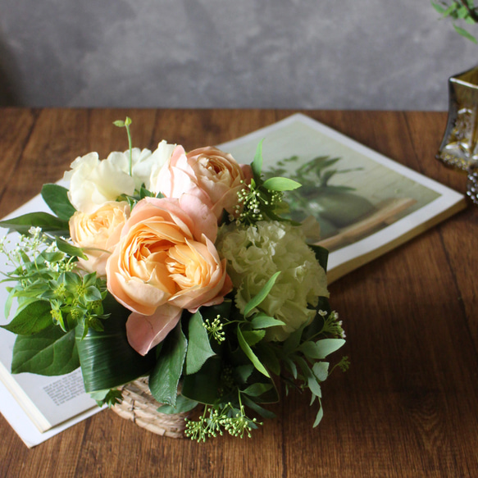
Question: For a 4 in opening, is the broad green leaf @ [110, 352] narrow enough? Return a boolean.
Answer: True

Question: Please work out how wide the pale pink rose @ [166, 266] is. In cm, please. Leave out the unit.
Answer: 8.9

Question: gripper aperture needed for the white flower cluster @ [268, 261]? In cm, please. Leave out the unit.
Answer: 8.9

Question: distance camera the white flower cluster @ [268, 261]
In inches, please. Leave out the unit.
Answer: 24.0

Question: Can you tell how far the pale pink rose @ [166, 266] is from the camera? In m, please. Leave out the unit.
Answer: 0.586

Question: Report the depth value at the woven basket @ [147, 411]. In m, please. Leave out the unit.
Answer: 0.668

